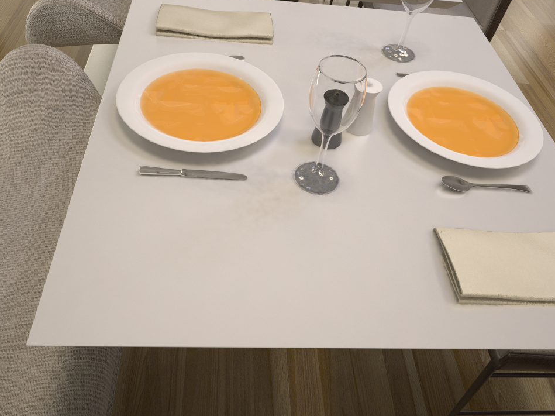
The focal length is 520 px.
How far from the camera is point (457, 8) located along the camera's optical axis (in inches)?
85.4

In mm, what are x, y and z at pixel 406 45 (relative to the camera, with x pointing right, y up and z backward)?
(327, 412, -1295)

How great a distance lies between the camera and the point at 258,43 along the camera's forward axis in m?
1.21

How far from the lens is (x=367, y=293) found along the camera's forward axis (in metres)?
0.78

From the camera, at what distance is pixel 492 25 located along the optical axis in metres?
2.05

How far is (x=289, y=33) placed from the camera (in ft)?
4.16

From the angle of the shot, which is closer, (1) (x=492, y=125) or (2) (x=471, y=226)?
(2) (x=471, y=226)

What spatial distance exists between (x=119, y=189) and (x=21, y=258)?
0.37 meters

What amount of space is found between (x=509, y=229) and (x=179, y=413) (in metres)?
0.95

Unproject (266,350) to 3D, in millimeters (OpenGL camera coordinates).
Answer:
(-32, -412, -1524)

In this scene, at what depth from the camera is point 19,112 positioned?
1.25 m

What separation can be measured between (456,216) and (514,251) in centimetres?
11

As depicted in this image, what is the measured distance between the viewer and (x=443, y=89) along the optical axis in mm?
1142

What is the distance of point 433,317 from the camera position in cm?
76

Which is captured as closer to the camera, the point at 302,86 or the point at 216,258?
the point at 216,258

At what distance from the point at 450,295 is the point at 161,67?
70cm

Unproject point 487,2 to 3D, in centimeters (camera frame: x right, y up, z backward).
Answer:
(85, 83, -206)

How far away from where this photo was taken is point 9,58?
4.02 feet

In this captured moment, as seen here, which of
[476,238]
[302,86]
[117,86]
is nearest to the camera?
[476,238]

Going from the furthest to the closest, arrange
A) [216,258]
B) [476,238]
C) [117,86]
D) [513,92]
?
[513,92], [117,86], [476,238], [216,258]

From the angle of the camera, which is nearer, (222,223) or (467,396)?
(222,223)

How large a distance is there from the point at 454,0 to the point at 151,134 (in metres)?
1.08

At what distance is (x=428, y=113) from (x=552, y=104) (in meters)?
1.90
